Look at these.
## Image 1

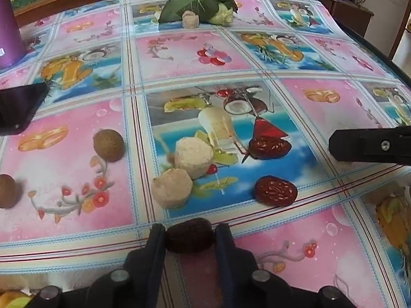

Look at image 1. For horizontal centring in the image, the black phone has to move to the right.
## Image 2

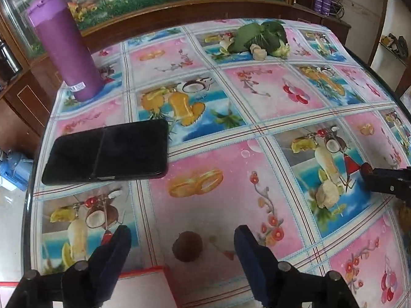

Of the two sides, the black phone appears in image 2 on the left.
